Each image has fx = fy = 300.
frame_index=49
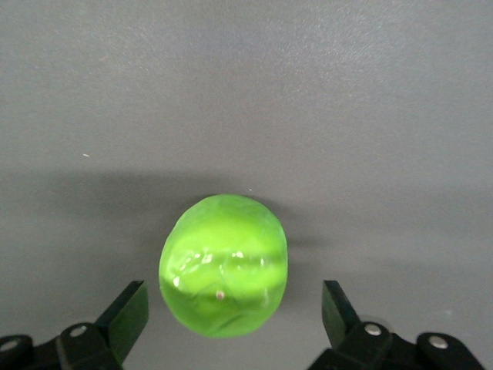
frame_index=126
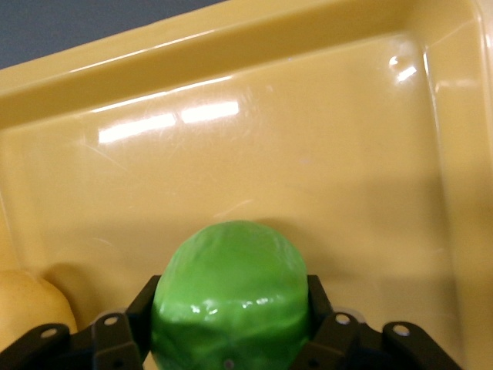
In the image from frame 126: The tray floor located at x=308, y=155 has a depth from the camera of 17 cm.
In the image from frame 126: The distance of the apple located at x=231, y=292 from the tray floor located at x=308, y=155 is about 9 cm.
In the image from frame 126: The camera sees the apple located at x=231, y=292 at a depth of 12 cm.
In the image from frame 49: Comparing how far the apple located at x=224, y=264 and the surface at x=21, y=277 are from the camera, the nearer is the apple located at x=224, y=264.
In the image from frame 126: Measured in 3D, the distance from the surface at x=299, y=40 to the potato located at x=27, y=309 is 21 cm.
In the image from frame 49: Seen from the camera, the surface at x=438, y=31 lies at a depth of 18 cm.
